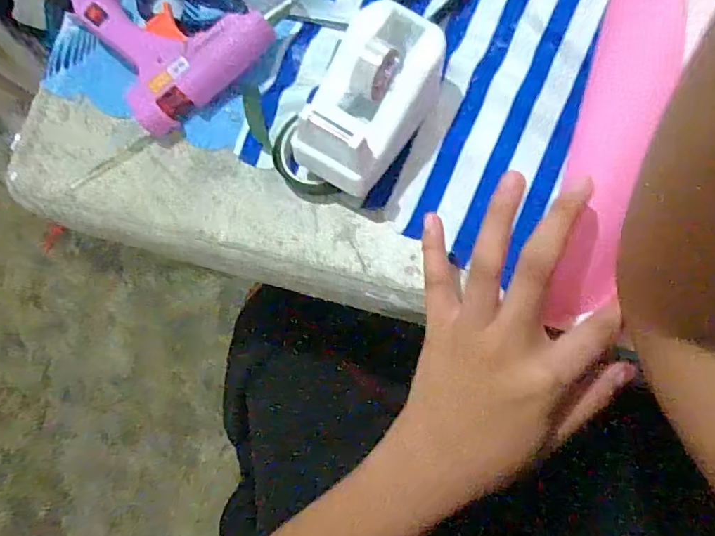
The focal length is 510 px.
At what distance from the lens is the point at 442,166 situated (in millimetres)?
316

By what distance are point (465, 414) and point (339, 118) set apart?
0.570ft

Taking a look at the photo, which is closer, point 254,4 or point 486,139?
point 486,139

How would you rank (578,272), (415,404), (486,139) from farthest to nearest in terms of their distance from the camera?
(486,139)
(415,404)
(578,272)

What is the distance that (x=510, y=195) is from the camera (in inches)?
9.38

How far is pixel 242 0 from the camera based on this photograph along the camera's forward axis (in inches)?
14.48

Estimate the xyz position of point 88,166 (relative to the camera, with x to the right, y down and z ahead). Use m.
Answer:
(-0.174, -0.067, 0.379)

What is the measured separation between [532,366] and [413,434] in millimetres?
77

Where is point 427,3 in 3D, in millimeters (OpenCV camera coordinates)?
(48, -175, 339)

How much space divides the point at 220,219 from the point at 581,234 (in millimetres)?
225

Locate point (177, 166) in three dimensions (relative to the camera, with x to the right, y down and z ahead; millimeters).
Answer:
(-114, -66, 363)

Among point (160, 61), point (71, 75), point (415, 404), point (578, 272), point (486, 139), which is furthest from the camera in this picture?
point (71, 75)

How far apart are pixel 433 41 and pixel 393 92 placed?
0.124ft

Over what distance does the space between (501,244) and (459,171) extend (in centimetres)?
8.7

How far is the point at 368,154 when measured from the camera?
0.291m

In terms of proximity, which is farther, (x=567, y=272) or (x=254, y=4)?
(x=254, y=4)

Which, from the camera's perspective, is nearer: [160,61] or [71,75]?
[160,61]

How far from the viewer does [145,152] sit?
0.371 m

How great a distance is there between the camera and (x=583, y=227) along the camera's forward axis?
23.0cm

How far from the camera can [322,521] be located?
28.2 centimetres

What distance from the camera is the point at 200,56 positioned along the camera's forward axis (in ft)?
1.124

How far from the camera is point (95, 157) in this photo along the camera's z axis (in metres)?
0.381

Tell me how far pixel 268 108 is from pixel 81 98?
0.448 feet
